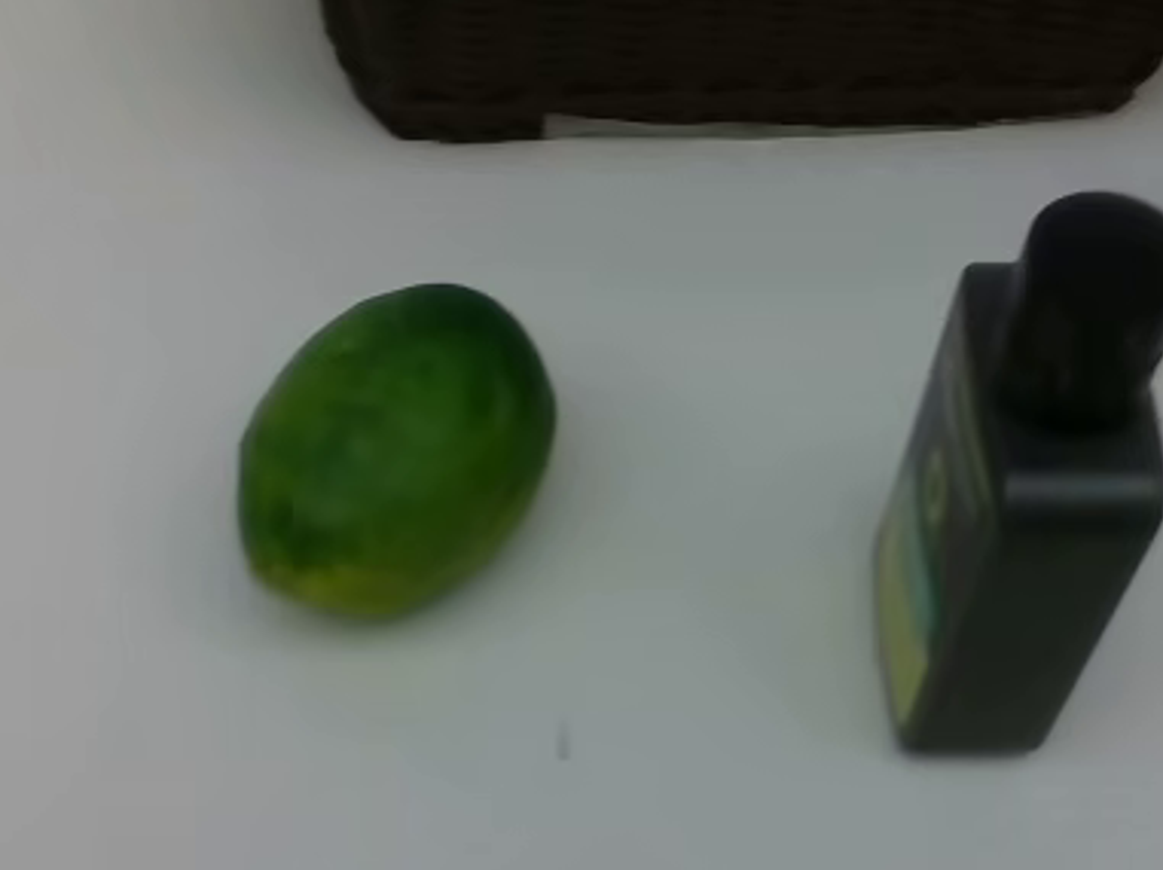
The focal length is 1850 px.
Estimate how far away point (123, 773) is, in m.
0.41
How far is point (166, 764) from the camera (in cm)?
41.2
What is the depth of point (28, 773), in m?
0.41
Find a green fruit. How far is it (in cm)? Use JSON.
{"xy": [395, 447], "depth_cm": 38.8}
